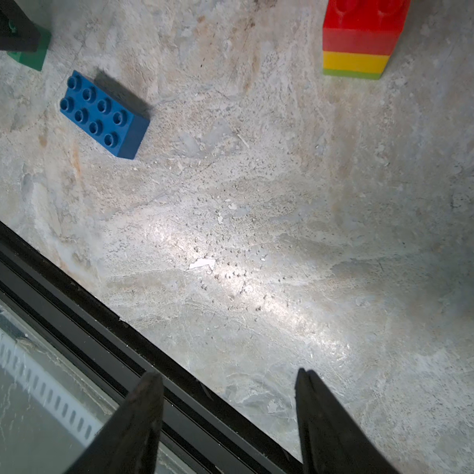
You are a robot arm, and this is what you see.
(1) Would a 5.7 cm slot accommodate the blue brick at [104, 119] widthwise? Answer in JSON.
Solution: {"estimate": true}
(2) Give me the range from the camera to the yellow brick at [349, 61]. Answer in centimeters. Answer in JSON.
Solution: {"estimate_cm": 13.8}
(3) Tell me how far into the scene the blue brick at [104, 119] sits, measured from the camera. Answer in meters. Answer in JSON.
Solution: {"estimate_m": 0.192}
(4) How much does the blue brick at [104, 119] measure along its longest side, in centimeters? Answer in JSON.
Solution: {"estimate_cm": 6.5}
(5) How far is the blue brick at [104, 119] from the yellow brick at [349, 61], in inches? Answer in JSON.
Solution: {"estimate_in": 6.3}
